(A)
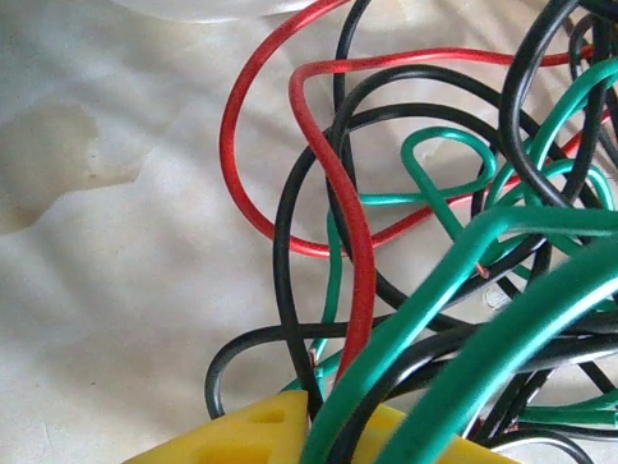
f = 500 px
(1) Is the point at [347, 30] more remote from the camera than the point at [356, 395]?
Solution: yes
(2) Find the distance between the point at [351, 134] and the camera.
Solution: 5.6 inches
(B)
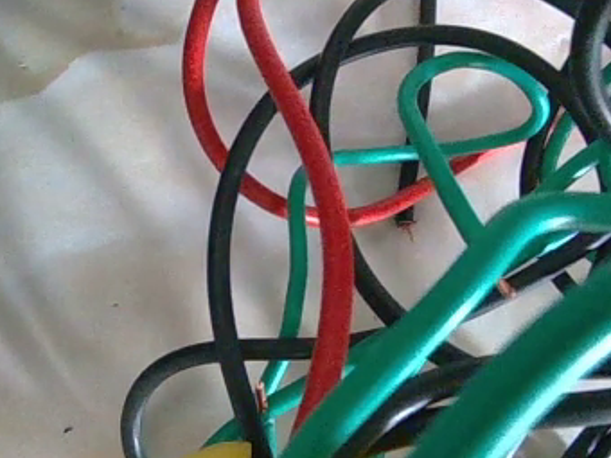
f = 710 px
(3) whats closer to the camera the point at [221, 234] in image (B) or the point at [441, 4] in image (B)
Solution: the point at [221, 234] in image (B)
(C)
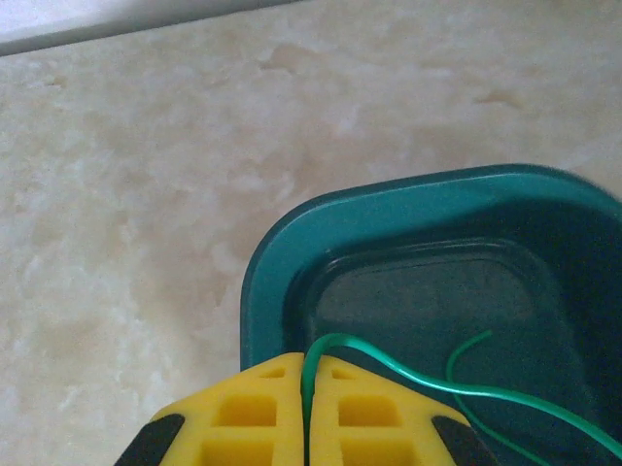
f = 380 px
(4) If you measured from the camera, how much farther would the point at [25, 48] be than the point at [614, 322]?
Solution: 8.7 inches
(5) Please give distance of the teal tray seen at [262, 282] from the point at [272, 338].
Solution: 1.1 inches
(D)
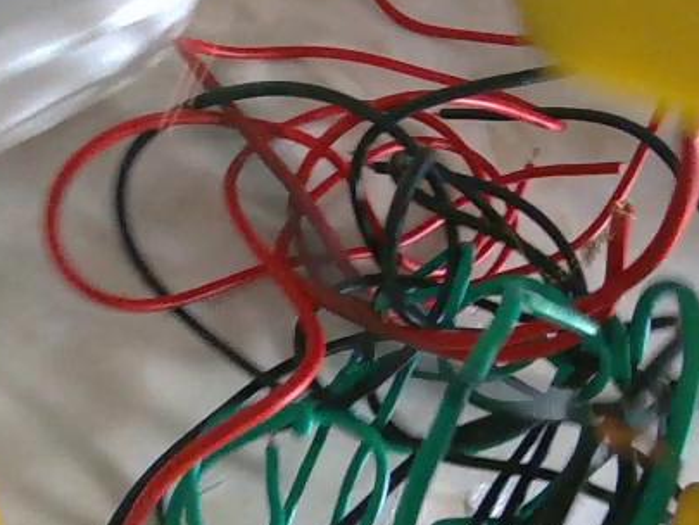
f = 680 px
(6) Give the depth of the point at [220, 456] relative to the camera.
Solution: 6.2 inches
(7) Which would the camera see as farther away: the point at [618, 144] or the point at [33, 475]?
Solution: the point at [618, 144]
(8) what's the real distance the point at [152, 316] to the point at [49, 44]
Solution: 3.0 inches
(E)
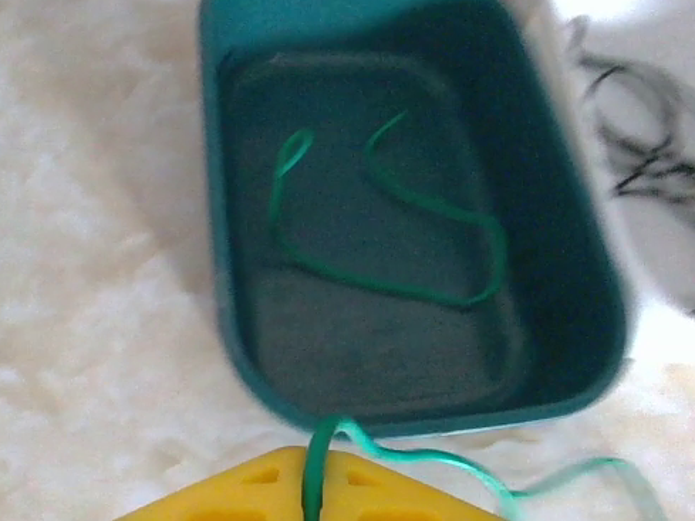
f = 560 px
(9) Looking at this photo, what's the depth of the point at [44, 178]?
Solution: 10.9 inches
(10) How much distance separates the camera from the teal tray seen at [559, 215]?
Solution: 10.4 inches
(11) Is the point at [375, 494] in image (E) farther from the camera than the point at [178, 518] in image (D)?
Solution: no
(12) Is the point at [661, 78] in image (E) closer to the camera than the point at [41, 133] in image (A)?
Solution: no
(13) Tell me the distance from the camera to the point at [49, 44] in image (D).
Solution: 4.0 inches
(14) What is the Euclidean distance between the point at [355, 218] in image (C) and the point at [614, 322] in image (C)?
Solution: 4.6 inches
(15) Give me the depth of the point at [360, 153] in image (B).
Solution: 5.1 inches
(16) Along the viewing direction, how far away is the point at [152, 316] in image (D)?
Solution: 6.4 inches
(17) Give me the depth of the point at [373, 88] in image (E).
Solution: 13.3 inches
